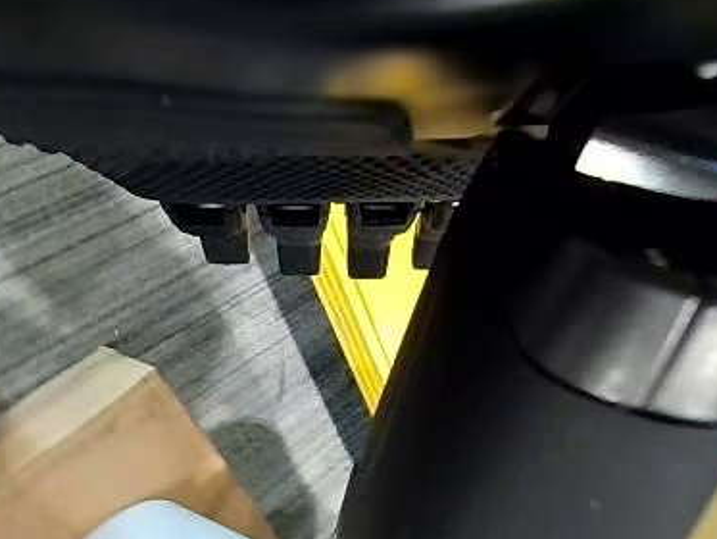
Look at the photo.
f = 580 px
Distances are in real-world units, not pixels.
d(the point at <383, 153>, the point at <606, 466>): 1.7 inches
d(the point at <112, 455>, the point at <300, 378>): 11.0 inches
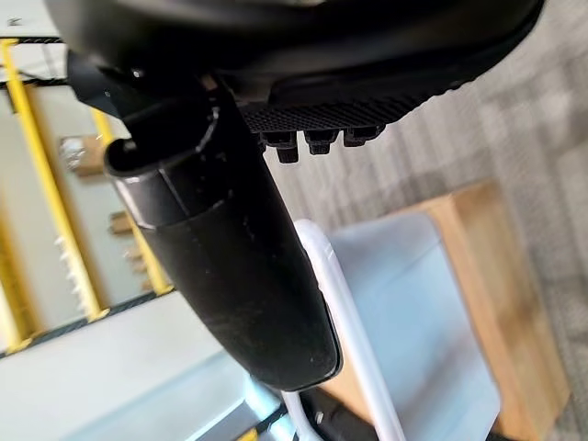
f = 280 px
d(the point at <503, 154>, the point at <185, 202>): 26.6 inches
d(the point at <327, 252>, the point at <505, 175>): 16.9 inches
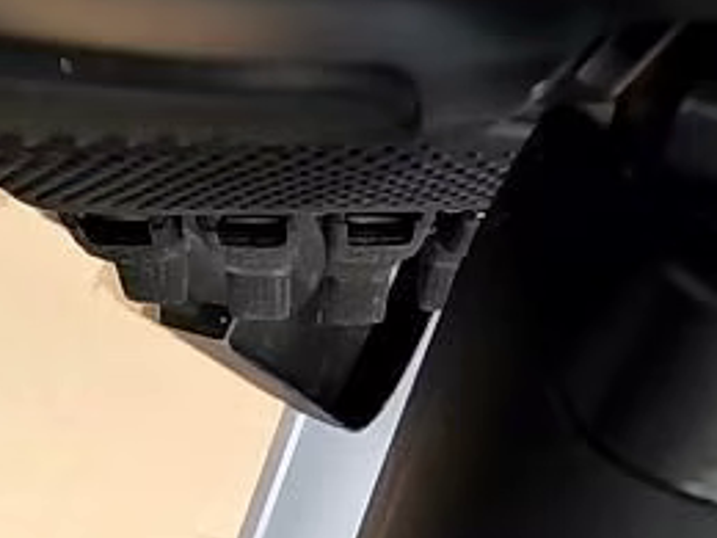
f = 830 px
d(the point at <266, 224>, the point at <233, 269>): 0.5 inches
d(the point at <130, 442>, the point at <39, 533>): 2.2 inches
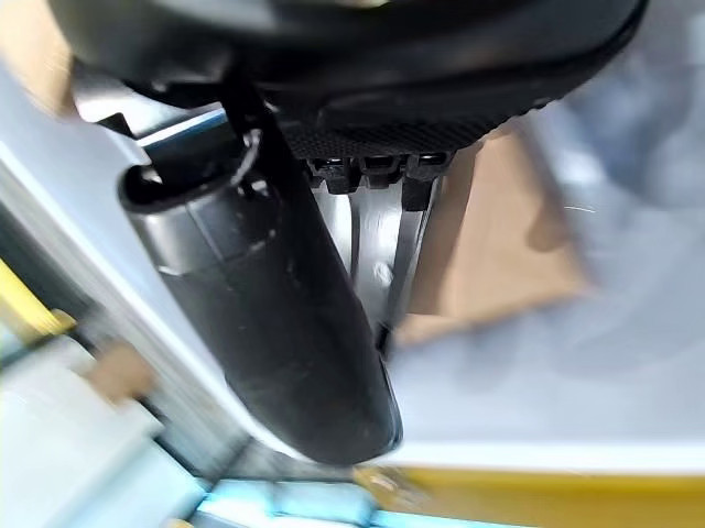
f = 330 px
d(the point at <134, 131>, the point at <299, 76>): 1.1 inches
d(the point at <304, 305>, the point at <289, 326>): 0.2 inches
